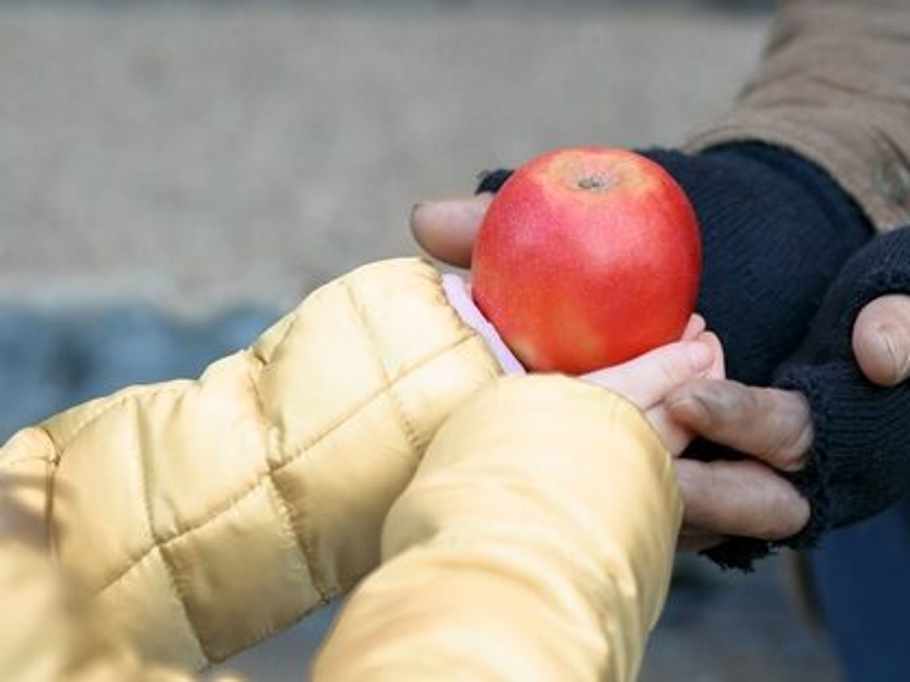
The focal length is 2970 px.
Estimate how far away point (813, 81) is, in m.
1.222
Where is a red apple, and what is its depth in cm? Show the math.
Pixel: (587, 259)
Edge pixels: (498, 331), (678, 187)
Size in pixels = sqrt((678 - 498)^2 + (331 - 187)^2) = 231 px
True size: about 7.8 cm
Distance = focal length * true size / size in pixels = 2970 * 7.8 / 231 = 100.3 cm
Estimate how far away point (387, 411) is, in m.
0.950
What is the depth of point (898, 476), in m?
1.054
